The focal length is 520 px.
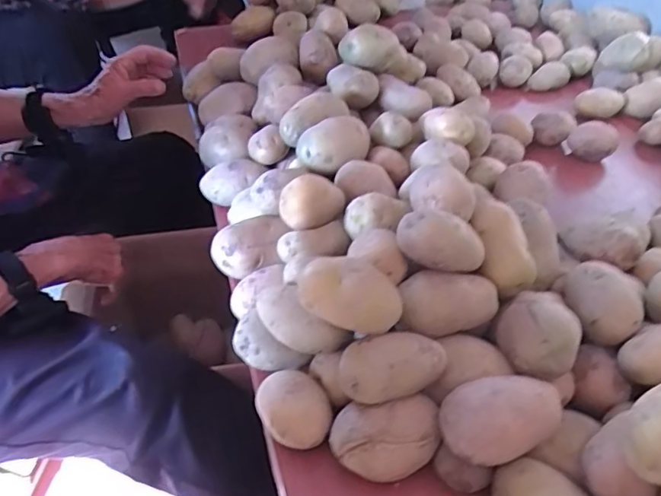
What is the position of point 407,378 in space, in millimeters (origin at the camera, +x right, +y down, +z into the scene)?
(54, 92, 370)

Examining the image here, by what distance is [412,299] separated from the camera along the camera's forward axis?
0.407 m

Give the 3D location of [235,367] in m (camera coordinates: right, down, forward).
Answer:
(-0.116, 0.146, 0.637)

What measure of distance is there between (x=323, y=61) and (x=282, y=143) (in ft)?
0.598

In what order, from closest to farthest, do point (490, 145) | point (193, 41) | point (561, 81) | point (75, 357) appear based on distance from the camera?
point (75, 357) < point (490, 145) < point (561, 81) < point (193, 41)

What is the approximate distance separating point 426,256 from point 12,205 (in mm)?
606

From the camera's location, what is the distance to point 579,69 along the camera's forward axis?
2.812 feet

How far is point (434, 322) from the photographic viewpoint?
402 mm

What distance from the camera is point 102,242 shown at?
2.188 ft

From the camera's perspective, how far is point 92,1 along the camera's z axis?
38.47 inches

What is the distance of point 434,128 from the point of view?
0.594 metres

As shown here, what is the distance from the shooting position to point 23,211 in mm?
722

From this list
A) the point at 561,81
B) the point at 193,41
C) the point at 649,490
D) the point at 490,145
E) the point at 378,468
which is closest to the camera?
the point at 649,490

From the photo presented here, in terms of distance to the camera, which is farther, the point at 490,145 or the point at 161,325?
the point at 161,325

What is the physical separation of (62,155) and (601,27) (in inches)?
34.78

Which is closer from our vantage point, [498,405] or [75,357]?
[498,405]

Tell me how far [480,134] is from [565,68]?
1.081 feet

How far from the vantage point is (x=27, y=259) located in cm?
58.1

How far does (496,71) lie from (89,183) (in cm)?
65.5

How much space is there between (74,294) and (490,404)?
0.526 meters

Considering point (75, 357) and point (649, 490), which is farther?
point (75, 357)

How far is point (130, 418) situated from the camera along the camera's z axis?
527 millimetres

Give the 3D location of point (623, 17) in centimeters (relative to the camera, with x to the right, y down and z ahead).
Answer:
(48.4, -38.2, 86.4)
